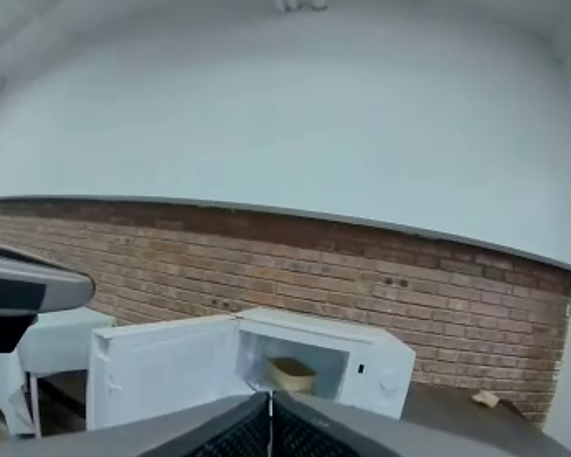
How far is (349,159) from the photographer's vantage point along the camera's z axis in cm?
104.4

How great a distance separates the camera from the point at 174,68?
4.309ft

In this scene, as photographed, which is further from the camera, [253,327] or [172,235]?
[172,235]

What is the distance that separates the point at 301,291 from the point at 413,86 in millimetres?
1118

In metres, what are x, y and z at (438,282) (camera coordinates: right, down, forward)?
(0.682, 0.223, 1.001)

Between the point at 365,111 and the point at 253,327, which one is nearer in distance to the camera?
the point at 253,327

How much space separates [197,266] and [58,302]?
3.497ft

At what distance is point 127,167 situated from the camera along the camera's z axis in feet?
3.919

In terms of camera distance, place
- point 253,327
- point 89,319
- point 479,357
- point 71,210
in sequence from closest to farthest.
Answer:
point 253,327, point 479,357, point 89,319, point 71,210

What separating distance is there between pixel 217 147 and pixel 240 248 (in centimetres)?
48.4

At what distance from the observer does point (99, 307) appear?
117.0 centimetres

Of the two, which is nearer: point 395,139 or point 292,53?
point 395,139

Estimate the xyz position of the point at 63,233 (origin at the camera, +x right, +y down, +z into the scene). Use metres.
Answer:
(-1.473, -0.021, 1.331)

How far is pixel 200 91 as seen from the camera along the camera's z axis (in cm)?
123.7

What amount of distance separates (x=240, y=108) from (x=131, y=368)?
1.191 metres

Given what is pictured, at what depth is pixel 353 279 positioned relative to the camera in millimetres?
1050

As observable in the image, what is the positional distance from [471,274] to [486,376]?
494 millimetres

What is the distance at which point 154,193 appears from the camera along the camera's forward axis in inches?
44.56

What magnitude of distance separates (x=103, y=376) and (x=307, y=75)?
1379 millimetres

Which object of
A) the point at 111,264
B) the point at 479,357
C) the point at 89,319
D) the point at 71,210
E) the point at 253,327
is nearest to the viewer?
the point at 253,327

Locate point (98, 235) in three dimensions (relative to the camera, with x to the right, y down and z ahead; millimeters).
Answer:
(-1115, 5, 1280)

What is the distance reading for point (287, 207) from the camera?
102.8 cm

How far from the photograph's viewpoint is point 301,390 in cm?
60.0
